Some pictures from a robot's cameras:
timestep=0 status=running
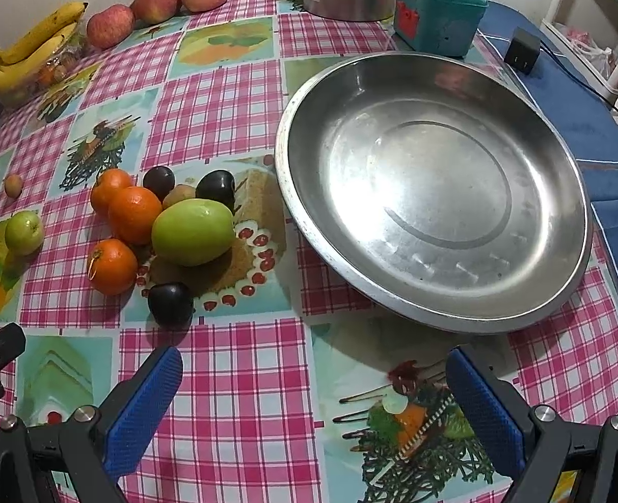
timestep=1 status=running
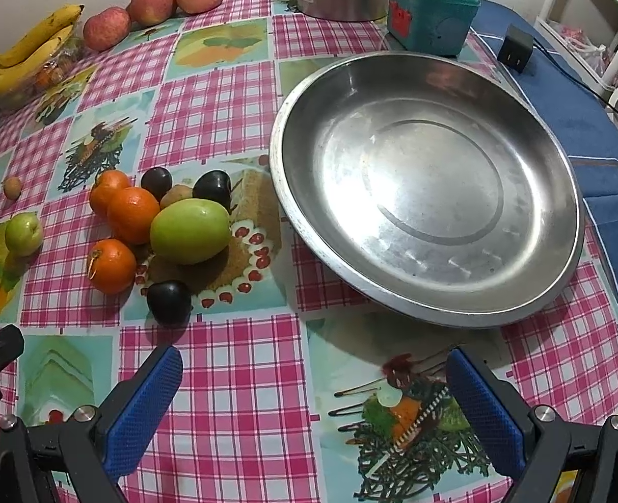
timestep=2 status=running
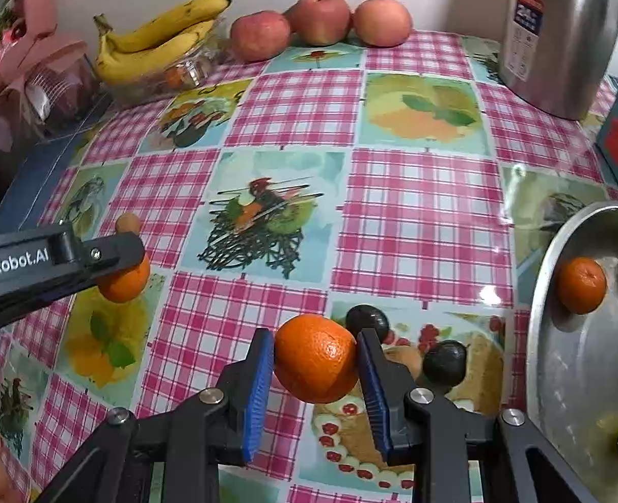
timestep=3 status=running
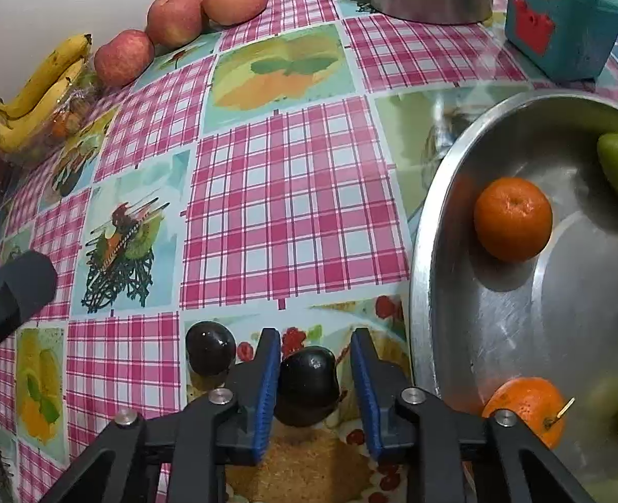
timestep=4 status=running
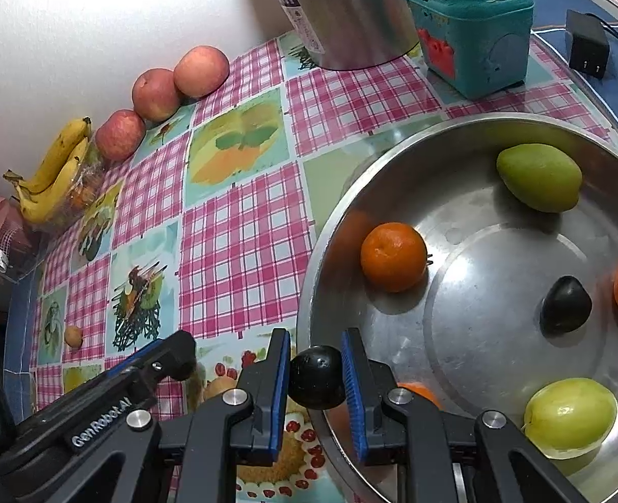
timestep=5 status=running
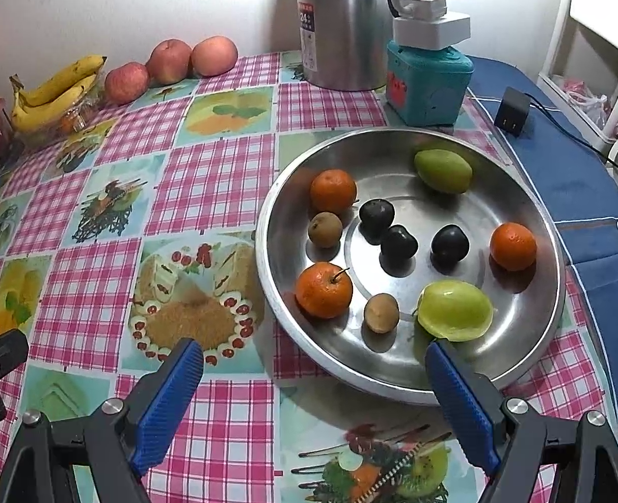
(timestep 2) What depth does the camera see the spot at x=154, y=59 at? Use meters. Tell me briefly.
Looks like 0.310 m.
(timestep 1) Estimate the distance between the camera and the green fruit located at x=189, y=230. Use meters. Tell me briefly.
Roughly 0.167 m from the viewpoint.
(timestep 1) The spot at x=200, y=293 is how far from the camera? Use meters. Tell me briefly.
Roughly 0.188 m.
